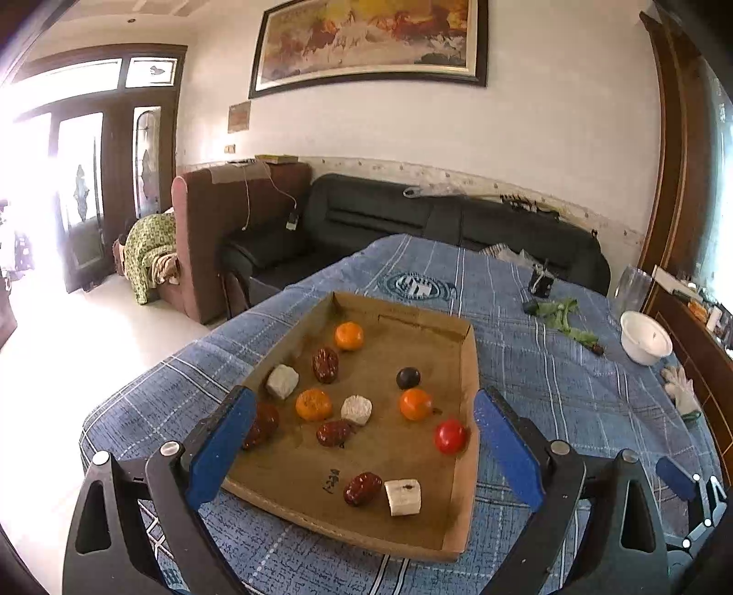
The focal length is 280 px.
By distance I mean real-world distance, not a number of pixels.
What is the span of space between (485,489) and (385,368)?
179 mm

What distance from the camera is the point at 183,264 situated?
1363 mm

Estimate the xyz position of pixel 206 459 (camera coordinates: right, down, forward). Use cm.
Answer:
(-4.7, 4.5, 6.5)

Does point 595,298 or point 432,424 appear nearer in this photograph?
point 432,424

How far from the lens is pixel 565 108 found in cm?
100.7

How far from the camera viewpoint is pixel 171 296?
63.40 inches

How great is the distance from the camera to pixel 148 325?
1.50 m

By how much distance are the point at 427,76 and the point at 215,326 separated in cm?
203.5

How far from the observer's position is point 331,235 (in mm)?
1629

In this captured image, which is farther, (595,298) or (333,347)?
(595,298)

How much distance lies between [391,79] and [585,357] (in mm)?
1855

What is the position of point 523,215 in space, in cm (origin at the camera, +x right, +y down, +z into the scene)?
(84.6, -49.3, 127.4)

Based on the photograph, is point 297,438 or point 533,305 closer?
point 297,438

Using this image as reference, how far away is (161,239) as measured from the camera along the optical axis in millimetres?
1588

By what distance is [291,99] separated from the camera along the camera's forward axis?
5.610 feet

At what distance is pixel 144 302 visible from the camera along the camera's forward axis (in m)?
1.68

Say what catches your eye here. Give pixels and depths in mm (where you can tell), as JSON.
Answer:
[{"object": "tomato", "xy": [451, 436], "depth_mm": 221}, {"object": "framed painting", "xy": [366, 41]}, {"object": "cardboard tray", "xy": [465, 462], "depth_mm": 201}]

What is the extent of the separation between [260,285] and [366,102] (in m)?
1.39
